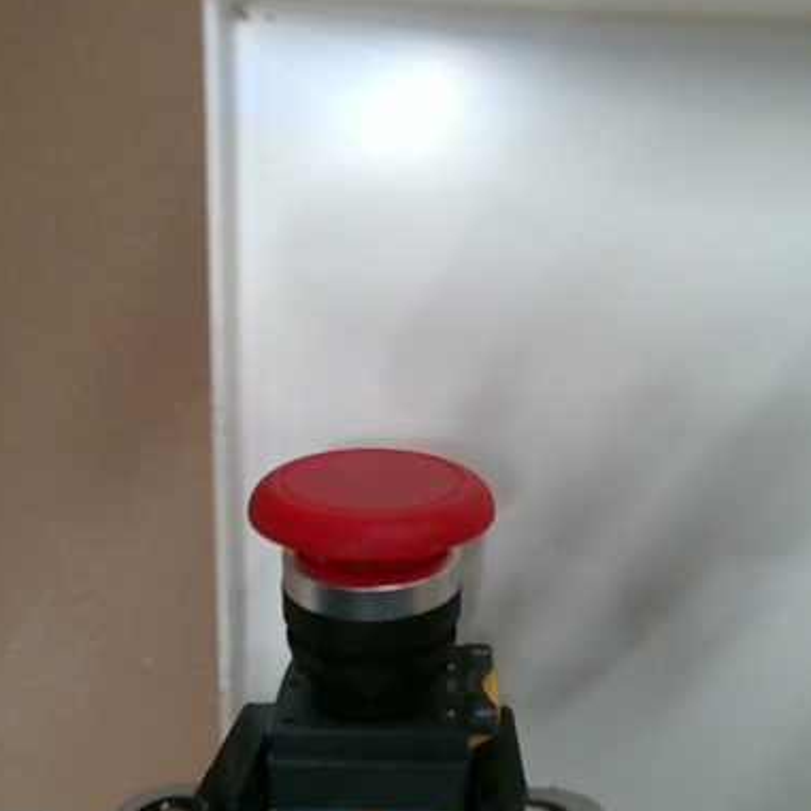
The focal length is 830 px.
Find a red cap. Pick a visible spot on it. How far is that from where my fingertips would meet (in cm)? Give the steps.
Where the fingertips would meet: at (381, 756), depth ≈ 16.4 cm
Red cap: at (371, 518), depth ≈ 12.4 cm
Forward = object depth - fingertip depth = 12.4 - 16.4 = -4.0 cm
Right of the fingertips ≈ 0.1 cm
Down from the fingertips ≈ -5.1 cm
Distance = sqrt(forward^2 + right^2 + down^2) = sqrt((-4.0)^2 + 0.1^2 + (-5.1)^2) = 6.5 cm
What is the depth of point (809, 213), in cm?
21.1
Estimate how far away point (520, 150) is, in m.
0.20
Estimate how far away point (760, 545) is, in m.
0.24
